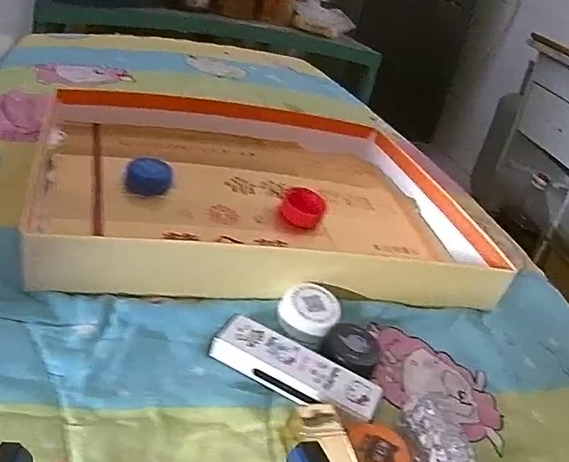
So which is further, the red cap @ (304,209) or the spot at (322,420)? the red cap @ (304,209)
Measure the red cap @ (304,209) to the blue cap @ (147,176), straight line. 10.9 cm
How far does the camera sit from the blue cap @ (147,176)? 31.1 cm
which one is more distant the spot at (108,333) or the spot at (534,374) the spot at (534,374)
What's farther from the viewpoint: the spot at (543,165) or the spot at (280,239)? the spot at (543,165)
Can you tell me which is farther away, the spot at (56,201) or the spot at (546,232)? the spot at (546,232)
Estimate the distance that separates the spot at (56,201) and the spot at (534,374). 31.4 cm
